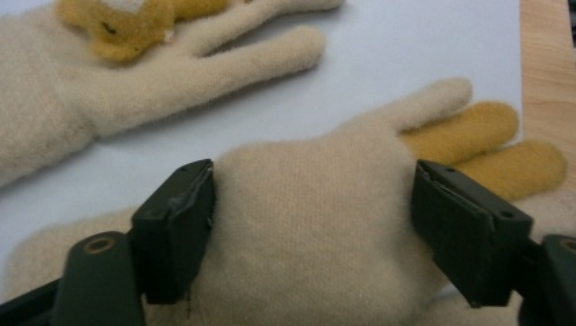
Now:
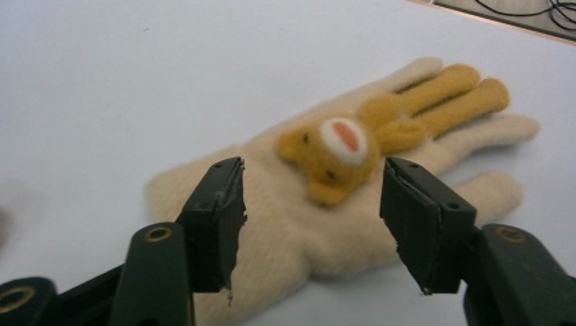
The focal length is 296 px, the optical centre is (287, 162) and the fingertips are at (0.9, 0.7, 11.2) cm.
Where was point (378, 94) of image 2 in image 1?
out of view
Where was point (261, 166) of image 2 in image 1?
[39, 32]
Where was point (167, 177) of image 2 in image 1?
out of view
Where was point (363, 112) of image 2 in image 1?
out of view
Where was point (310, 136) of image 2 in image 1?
out of view
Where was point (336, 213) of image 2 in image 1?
[120, 72]
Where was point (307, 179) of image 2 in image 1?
[89, 40]
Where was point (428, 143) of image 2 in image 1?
[239, 4]
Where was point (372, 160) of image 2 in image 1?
[160, 14]
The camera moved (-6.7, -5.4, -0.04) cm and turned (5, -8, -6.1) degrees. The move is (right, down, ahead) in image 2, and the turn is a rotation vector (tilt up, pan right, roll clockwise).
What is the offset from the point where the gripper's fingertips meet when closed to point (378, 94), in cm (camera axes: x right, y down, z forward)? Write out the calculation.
In image 1: out of view, so can't triangulate
Depth ≈ 15.7 cm
Right of the camera = (x - centre x) · depth / focal length = (378 - 287) · 15.7 / 296 = 4.8 cm
Down from the camera = (y - centre y) · depth / focal length = (94 - 162) · 15.7 / 296 = -3.6 cm
From the fingertips = (right, down, depth) - fingertips = (4.8, -3.6, 15.7) - (0.9, 0.7, 11.2) = (3.9, -4.3, 4.5) cm
Between the fingers? no
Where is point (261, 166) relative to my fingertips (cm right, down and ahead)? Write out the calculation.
In image 1: (39, 32)
Lens distortion: small
Corrected for the turn = (39, 32) rotated by (-5, 8, 6.1) degrees = (121, 52)
Shift in x = 121 - 261 = -140 px
Pixels from centre = 121 - 287 = -166 px
Depth = (focal length · move right - pixels from centre · move ahead) / shift = (296 · (-6.7) - (-166) · (-0.04)) / (-140) = (-1983.2 - 6.64) / (-140) = -1989.84 / (-140) = 14.2 cm
Right of the camera = (x - centre x) · depth / focal length = (261 - 287) · 14.2 / 296 = -1.2 cm
Down from the camera = (y - centre y) · depth / focal length = (166 - 162) · 14.2 / 296 = 0.2 cm
From the fingertips = (right, down, depth) - fingertips = (-1.2, 0.2, 14.2) - (0.9, 0.7, 11.2) = (-2.1, -0.5, 3.0) cm
Between the fingers? no
